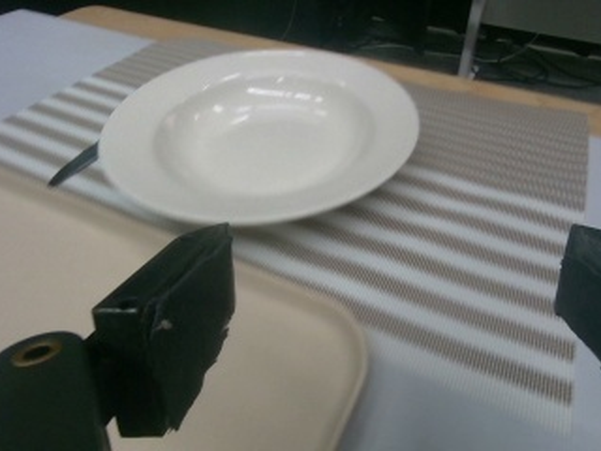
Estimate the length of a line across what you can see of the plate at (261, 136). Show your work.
Real span: about 20.4 cm
Opposite edges: (102, 138), (416, 138)
Span in pixels = 416 - 102 = 314 px
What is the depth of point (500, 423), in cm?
17.6
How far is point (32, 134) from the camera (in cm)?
32.5
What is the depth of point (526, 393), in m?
0.185
